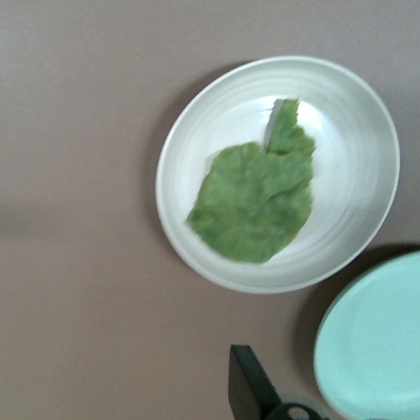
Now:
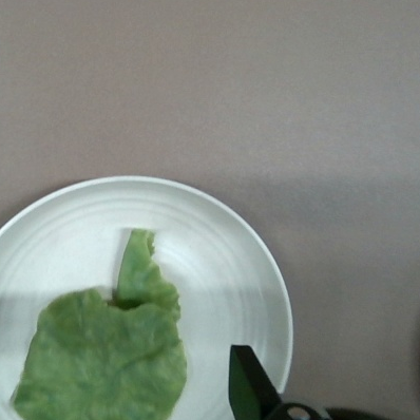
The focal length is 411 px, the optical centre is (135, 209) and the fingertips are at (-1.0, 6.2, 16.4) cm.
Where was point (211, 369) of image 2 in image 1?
[329, 206]
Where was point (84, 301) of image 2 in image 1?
[244, 151]
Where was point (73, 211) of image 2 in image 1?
[240, 85]
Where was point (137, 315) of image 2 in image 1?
[287, 159]
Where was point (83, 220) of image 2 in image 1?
[248, 91]
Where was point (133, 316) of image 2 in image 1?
[284, 160]
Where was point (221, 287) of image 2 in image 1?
[344, 145]
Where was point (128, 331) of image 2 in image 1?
[278, 171]
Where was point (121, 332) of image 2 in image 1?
[273, 172]
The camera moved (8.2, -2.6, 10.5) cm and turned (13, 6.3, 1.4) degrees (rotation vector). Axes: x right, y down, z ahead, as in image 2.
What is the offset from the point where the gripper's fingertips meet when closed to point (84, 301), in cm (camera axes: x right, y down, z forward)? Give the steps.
In image 1: (244, 151)
Lens distortion: small
Without the rotation = (244, 151) rotated by (-13, -6.3, -1.4) degrees = (196, 243)
Disparity in x = 196 − 84 = 112 px
Pixels from centre = 196 − 135 = 61 px
Depth = (focal length × move right − pixels from centre × move ahead) / disparity = (411 × 8.2 − 61 × 10.5) / 112 = (3370.2 − 640.5) / 112 = 2729.7 / 112 = 24.4 cm
Right of the camera = (x − centre x) × depth / focal length = (84 − 135) × 24.4 / 411 = -3.0 cm
Down from the camera = (y − centre y) × depth / focal length = (301 − 209) × 24.4 / 411 = 5.5 cm
From the fingertips = (right, down, depth) − fingertips = (-3.0, 5.5, 24.4) − (-1.0, 6.2, 16.4) = (-2.0, -0.7, 8.0) cm
Is that point where the fingertips would close? no
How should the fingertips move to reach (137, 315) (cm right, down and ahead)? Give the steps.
In image 1: (287, 159)
Lens distortion: small
Without the rotation = (287, 159) rotated by (-13, -6.3, -1.4) degrees = (237, 250)
Disparity in x = 237 − 137 = 100 px
Pixels from centre = 237 − 135 = 102 px
Depth = (focal length × move right − pixels from centre × move ahead) / disparity = (411 × 8.2 − 102 × 10.5) / 100 = (3370.2 − 1071) / 100 = 2299.2 / 100 = 23.0 cm
Right of the camera = (x − centre x) × depth / focal length = (137 − 135) × 23.0 / 411 = 0.1 cm
Down from the camera = (y − centre y) × depth / focal length = (315 − 209) × 23.0 / 411 = 5.9 cm
From the fingertips = (right, down, depth) − fingertips = (0.1, 5.9, 23.0) − (-1.0, 6.2, 16.4) = (1.1, -0.3, 6.6) cm
Is that point where the fingertips would close? no
